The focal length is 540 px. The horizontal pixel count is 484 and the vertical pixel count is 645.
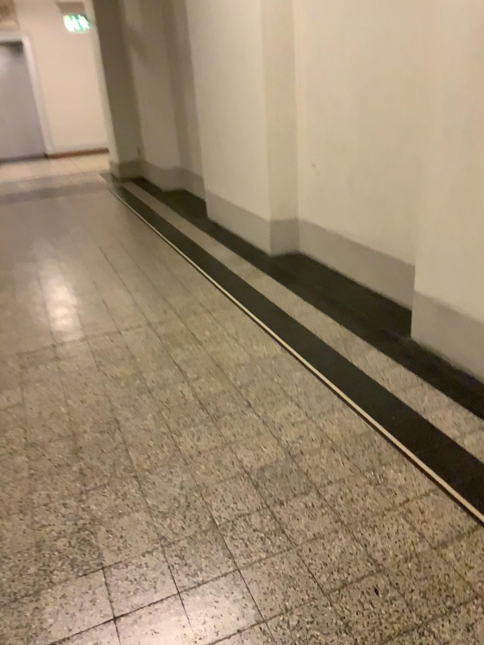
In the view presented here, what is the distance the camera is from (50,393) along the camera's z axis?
273 cm

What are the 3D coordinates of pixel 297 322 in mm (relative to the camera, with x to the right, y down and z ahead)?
(343, 43, 3258)

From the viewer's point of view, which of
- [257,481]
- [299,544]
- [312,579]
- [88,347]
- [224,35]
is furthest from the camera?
[224,35]

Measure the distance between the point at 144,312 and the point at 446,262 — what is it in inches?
75.3

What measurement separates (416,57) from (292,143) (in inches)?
61.8

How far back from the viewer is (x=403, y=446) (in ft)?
7.09

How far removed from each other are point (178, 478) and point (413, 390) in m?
1.15

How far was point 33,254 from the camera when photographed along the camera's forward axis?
194 inches

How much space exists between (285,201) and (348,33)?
4.65 ft

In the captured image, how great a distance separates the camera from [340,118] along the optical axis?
3.62 meters

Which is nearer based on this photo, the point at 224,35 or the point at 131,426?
the point at 131,426

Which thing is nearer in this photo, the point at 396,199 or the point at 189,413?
the point at 189,413

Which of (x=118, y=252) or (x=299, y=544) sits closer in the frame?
(x=299, y=544)

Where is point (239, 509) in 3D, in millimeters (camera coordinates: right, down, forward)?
(-5, 695, 1928)

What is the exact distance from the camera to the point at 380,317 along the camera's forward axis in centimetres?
323

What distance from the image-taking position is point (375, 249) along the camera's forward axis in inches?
141

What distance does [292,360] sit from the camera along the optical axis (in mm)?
2850

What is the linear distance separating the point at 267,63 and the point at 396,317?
222 centimetres

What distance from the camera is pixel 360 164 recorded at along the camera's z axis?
352 centimetres

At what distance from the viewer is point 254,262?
4.30 m

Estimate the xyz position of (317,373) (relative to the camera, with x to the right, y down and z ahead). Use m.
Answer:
(0.39, 0.29, 2.71)

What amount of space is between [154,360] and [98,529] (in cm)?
119

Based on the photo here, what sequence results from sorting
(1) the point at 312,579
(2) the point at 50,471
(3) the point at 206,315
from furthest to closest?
(3) the point at 206,315
(2) the point at 50,471
(1) the point at 312,579
